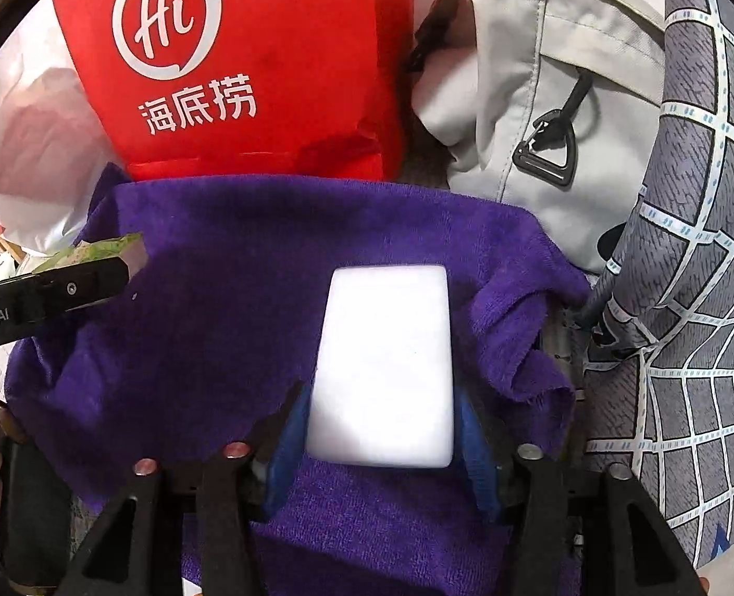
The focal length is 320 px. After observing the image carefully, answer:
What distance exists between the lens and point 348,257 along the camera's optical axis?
0.177m

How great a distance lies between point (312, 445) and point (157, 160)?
0.740ft

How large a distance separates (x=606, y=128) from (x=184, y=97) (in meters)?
0.227

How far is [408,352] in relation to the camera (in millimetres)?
104

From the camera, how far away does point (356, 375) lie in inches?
4.03

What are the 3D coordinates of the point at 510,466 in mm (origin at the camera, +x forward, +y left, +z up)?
(60, -32, -38)

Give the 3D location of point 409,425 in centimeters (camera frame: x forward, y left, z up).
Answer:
(9.2, -1.3, -3.9)

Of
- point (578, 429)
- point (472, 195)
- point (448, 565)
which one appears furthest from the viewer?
point (472, 195)

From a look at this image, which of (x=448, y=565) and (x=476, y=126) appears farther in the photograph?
(x=476, y=126)

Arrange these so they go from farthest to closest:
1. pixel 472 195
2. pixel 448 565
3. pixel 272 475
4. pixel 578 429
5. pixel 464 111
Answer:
pixel 472 195 → pixel 464 111 → pixel 578 429 → pixel 448 565 → pixel 272 475

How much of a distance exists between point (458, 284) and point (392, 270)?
1.67 inches

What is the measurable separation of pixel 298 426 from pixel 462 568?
0.092 m

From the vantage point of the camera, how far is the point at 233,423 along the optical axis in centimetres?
13.7

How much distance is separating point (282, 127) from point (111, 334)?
174 mm

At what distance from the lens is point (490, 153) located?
0.498ft

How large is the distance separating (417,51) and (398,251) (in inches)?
5.35

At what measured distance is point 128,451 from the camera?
0.128 meters

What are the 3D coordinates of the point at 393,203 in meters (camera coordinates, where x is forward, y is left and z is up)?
(0.168, -0.014, 0.051)

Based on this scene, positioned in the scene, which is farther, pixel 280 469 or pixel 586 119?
pixel 586 119

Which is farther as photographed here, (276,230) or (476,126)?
(276,230)

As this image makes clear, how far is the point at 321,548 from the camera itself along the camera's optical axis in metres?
0.103

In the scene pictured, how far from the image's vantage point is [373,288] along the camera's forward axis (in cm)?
12.5

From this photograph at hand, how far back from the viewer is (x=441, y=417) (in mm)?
90
